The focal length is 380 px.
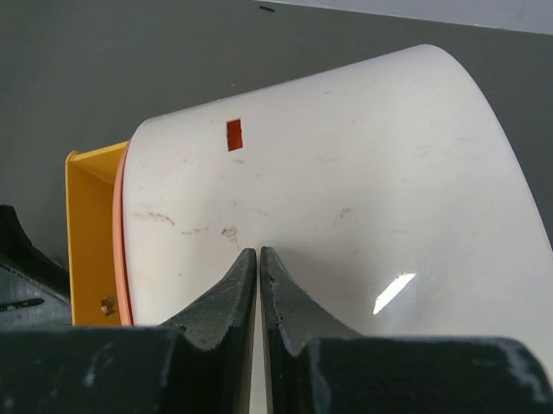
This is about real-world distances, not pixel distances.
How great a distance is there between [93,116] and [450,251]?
1.564 ft

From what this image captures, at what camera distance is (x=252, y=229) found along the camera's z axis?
15.7 cm

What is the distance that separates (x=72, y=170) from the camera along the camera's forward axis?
26.9cm

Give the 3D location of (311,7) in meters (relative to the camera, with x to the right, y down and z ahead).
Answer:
(0.043, -0.244, 0.461)

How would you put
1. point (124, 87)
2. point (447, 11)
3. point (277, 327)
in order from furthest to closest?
point (124, 87)
point (447, 11)
point (277, 327)

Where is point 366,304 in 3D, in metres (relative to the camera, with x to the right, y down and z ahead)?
(0.034, 0.037, 0.144)

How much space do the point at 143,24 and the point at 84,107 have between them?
0.447 ft

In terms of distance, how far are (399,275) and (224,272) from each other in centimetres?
6.8

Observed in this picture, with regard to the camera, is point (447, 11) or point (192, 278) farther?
point (447, 11)

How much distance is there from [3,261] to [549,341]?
300mm

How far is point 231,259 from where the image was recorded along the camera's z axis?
0.156 metres

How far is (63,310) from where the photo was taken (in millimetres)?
259

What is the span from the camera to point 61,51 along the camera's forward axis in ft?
1.708

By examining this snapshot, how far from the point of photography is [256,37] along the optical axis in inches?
18.34

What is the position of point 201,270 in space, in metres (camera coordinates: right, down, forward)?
(-0.031, 0.026, 0.157)

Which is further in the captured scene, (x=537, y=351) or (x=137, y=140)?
(x=137, y=140)

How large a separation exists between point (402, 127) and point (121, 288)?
135 millimetres

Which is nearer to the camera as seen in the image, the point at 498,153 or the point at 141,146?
the point at 498,153

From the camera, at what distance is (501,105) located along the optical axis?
394 millimetres

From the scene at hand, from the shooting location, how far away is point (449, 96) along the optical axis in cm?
15.9

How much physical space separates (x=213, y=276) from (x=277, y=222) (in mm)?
34

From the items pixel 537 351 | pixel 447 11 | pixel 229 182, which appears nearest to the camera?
pixel 537 351

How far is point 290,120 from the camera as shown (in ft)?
0.565
